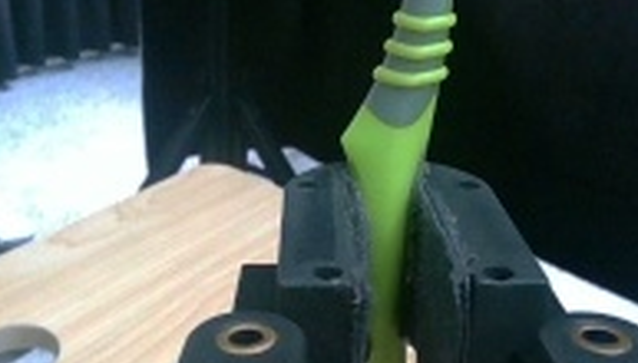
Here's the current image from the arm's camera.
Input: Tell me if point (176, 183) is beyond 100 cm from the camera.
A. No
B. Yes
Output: A
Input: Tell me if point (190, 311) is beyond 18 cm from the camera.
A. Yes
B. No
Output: A
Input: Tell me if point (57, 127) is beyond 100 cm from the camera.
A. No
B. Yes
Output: B
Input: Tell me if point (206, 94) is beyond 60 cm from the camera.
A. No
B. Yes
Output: B
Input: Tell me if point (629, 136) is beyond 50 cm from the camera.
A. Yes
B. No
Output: A
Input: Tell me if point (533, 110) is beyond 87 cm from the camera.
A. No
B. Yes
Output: B
